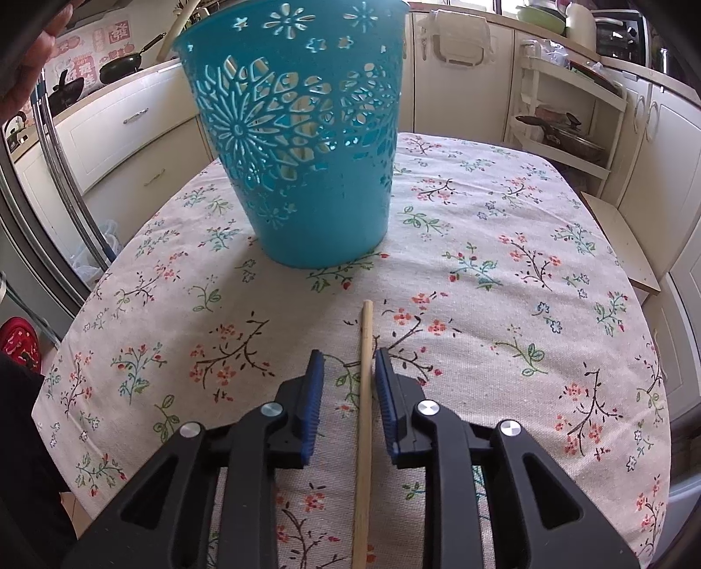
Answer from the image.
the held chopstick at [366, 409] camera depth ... 112 millimeters
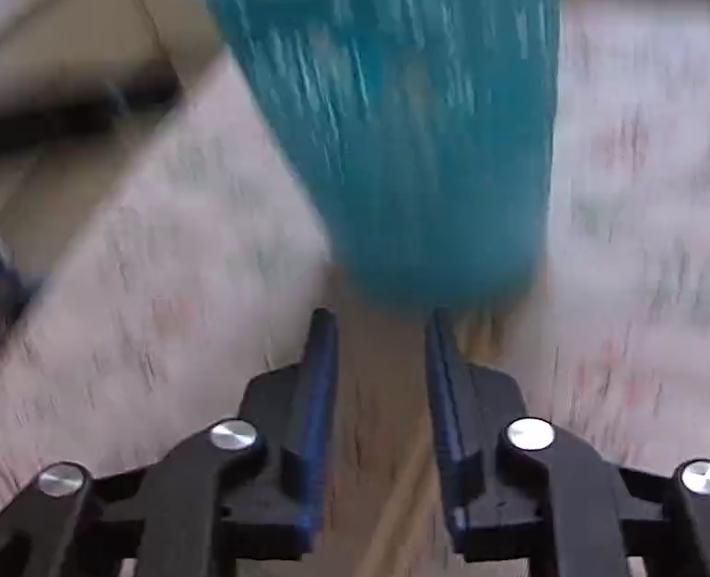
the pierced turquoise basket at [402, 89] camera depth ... 136 millimeters
